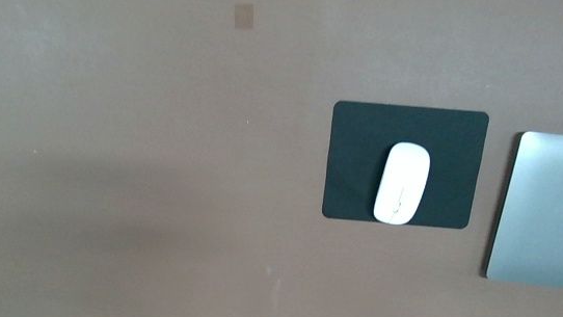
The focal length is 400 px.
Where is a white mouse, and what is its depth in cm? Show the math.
Location: (407, 162)
Opposite edges: (392, 223), (413, 143)
Apparent span = √((413 − 392)² + (223 − 143)²) = 83 px
Actual span ≈ 11.1 cm
Distance from the camera = focal length × actual span / apparent span = 400 × 11.1 / 83 = 53.5 cm
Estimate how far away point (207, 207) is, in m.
0.576
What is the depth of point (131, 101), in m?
0.548
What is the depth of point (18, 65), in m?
0.544
